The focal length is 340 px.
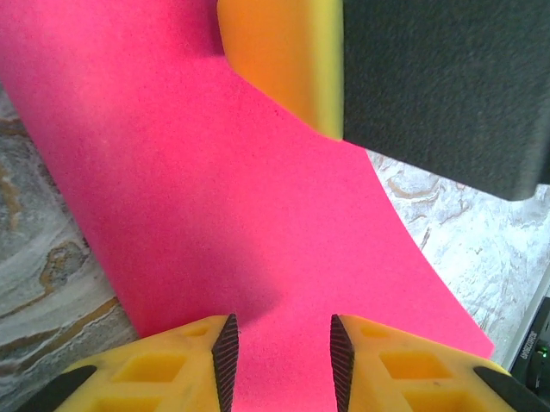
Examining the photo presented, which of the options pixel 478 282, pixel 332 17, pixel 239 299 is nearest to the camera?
pixel 332 17

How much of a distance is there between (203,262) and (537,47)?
0.077 m

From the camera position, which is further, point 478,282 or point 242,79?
point 478,282

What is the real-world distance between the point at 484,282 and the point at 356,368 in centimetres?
23.4

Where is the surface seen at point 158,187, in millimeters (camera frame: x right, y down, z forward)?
(-26, -4, 77)

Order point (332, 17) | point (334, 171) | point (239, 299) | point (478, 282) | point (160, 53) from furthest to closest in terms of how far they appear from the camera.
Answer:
point (478, 282) > point (334, 171) > point (239, 299) > point (160, 53) > point (332, 17)

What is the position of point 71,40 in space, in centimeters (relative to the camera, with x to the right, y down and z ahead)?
(-3.9, -3.2, 6.5)

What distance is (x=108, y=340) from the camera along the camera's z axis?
0.076 m

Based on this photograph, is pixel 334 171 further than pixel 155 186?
Yes

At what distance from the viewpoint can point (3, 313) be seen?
63 millimetres

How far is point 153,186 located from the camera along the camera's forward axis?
76mm

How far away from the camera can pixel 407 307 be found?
0.515 ft

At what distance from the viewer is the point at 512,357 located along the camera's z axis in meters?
0.338

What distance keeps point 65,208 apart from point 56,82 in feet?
0.080

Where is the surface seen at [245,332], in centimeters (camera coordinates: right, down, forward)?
(-0.9, 3.7, 9.8)

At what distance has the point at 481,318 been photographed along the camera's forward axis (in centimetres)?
25.6

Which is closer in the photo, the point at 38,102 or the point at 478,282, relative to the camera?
the point at 38,102

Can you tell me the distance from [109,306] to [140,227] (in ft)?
0.062

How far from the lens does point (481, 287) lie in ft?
0.809

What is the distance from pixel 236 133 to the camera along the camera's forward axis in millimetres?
88

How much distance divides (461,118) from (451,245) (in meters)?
0.173

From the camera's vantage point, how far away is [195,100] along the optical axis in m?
0.080

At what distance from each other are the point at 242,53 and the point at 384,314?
121mm
